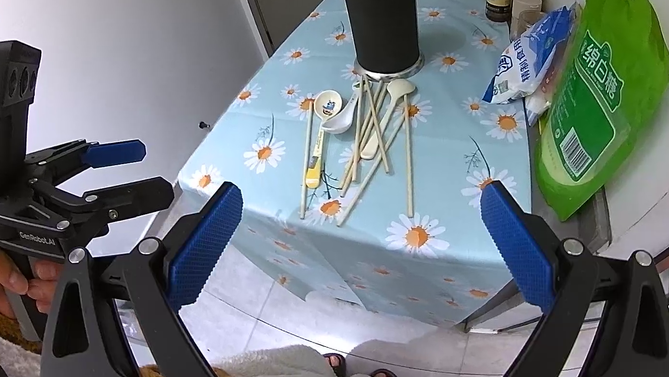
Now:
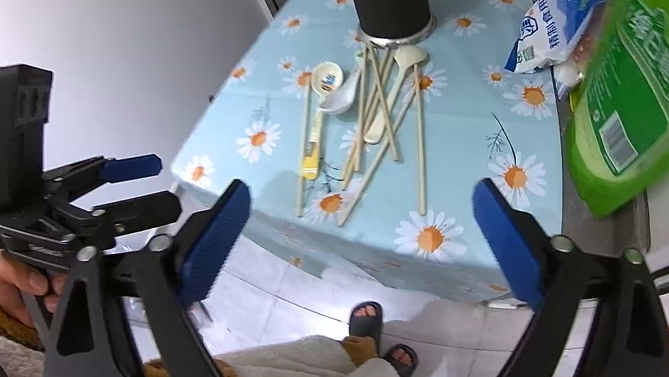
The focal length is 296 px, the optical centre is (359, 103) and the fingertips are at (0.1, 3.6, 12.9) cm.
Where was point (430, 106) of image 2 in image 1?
[417, 130]
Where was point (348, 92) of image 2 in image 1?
[347, 116]
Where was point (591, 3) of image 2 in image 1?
[555, 41]
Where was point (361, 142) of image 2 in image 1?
[357, 158]
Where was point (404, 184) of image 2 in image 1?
[394, 192]
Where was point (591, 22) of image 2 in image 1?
[555, 58]
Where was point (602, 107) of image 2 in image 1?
[562, 126]
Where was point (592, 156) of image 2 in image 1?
[555, 167]
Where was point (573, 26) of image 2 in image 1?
[541, 62]
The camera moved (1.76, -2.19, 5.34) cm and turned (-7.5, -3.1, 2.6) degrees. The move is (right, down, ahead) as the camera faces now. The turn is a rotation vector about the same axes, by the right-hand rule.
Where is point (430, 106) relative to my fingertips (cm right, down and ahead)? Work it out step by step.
In image 1: (417, 130)
Lens distortion: small
Corrected for the turn = (417, 130) rotated by (7.5, 3.1, -2.6) degrees = (434, 88)
Shift in y = 88 - 106 = -18 px
Pixels from centre = 88 - 103 = -15 px
Depth = (focal length × move down - pixels from centre × move ahead) / shift = (296 × (-2.19) - (-15) × 5.34) / (-18) = (-648.24 - (-80.1)) / (-18) = -568.14 / (-18) = 31.6 cm
Right of the camera = (x - centre x) × depth / focal length = (430 - 359) × 31.6 / 296 = 7.6 cm
Down from the camera = (y - centre y) × depth / focal length = (106 - 103) × 31.6 / 296 = 0.3 cm
From the fingertips = (right, down, depth) - fingertips = (7.6, 0.3, 31.6) - (0.1, 3.6, 12.9) = (7.5, -3.3, 18.7) cm
Would closing now pinch that exact spot? no
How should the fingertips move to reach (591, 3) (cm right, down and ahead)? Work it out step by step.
In image 1: (555, 41)
Lens distortion: too large to triangulate
Depth ≈ 19.8 cm
Right of the camera ≈ 21.4 cm
Down from the camera ≈ -9.3 cm
From the fingertips = (right, down, depth) - fingertips = (21.4, -9.3, 19.8) - (0.1, 3.6, 12.9) = (21.3, -12.9, 6.9) cm
Would closing now pinch that exact spot? no
